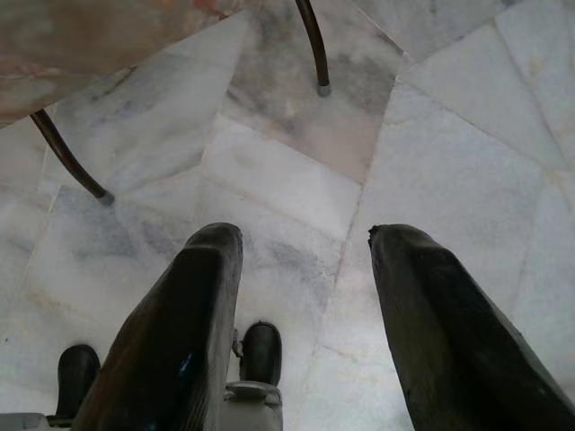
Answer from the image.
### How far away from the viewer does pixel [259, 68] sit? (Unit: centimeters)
Approximately 70.3cm

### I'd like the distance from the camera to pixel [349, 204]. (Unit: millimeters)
Approximately 666mm

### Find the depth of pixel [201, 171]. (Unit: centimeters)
Approximately 67.7cm

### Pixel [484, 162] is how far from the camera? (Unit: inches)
Approximately 26.8in

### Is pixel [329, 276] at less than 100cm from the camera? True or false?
True

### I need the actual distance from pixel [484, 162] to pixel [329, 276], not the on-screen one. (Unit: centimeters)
Approximately 36.6cm

